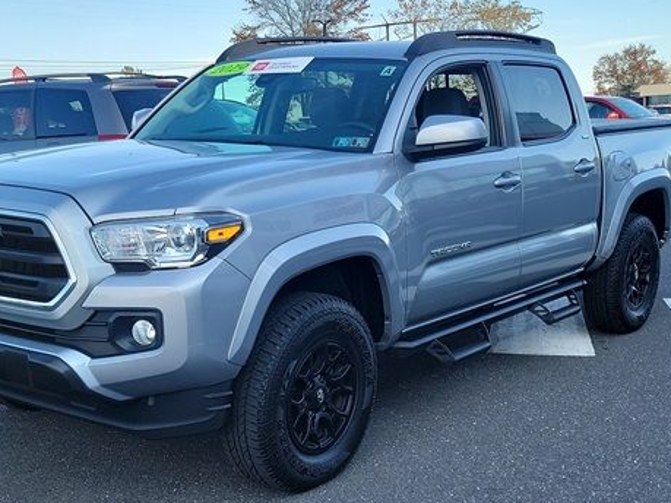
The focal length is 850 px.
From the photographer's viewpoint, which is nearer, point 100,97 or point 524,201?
point 524,201

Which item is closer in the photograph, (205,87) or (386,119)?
(386,119)

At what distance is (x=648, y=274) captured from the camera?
21.1 ft

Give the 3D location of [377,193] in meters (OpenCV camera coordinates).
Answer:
(0.19, -0.26, 3.84)

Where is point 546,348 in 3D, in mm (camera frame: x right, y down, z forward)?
(1447, 670, 5897)

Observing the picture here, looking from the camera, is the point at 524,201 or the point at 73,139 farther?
the point at 73,139

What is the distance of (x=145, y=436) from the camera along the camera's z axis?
3.20 m

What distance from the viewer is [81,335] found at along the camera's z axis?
122 inches

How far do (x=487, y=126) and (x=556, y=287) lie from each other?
1288mm

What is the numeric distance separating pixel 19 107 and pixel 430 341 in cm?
663

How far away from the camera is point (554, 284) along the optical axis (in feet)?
18.1

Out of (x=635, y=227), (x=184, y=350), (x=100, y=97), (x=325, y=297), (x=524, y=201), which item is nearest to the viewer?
(x=184, y=350)

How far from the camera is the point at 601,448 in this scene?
4095 millimetres

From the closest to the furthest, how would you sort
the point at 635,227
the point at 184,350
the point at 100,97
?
the point at 184,350, the point at 635,227, the point at 100,97

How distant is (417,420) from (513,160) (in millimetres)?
1526

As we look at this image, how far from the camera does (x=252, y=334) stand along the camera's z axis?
3.22m

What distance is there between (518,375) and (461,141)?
1884 millimetres

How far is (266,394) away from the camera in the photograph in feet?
10.9

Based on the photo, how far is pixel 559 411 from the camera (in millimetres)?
4620

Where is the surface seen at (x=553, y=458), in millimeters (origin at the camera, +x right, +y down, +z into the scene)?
(1015, 964, 3975)

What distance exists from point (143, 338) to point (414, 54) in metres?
2.19

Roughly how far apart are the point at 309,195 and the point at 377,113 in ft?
2.72

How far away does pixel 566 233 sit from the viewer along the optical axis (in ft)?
17.3
